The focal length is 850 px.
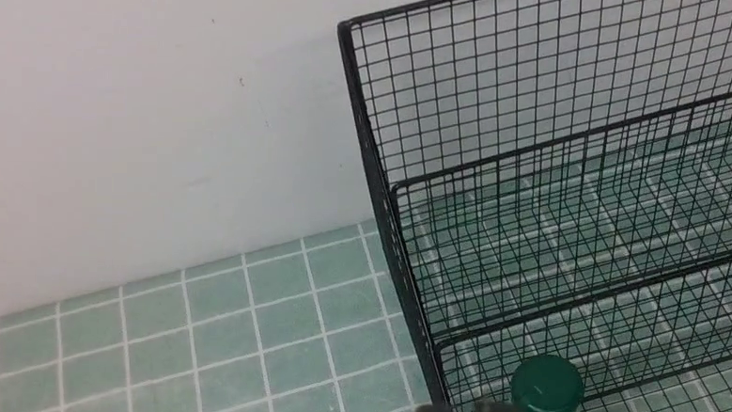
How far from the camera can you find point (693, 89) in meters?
0.670

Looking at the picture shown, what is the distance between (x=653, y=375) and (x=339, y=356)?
8.73 inches

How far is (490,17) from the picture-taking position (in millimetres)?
557

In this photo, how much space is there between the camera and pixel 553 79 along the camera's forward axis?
625mm

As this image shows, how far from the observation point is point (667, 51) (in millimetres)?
632

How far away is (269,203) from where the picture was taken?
655mm

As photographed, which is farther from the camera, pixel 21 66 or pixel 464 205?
pixel 464 205

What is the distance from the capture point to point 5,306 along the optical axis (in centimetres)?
67.2

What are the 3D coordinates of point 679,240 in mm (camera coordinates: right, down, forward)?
(243, 26, 638)

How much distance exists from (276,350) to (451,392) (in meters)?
0.132

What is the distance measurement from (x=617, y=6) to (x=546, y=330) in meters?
0.230

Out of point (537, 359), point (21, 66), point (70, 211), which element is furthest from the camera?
point (70, 211)

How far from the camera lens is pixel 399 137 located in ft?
2.053

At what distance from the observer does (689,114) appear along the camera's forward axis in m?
0.695

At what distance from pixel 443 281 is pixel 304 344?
4.49 inches

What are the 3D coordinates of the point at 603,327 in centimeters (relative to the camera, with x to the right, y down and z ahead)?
(17.2, 8.8, 59.8)

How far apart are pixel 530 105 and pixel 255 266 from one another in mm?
247

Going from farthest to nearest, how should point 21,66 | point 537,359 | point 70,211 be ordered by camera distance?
1. point 70,211
2. point 21,66
3. point 537,359

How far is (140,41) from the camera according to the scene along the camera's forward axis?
52.5 cm

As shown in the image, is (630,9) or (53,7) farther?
(630,9)

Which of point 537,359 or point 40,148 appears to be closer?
point 537,359

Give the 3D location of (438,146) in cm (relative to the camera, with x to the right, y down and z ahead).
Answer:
(5.5, -4.5, 64.6)

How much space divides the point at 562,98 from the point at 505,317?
0.174m
